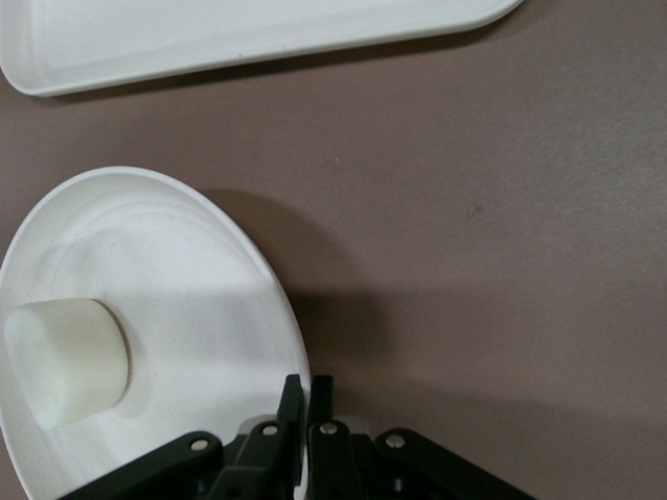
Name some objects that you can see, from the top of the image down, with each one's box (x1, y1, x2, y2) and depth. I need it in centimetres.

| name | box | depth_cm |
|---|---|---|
| white rectangular tray | [0, 0, 522, 96] | 23.2 |
| white round plate | [0, 167, 310, 500] | 18.8 |
| white cylindrical block | [4, 298, 128, 429] | 18.5 |

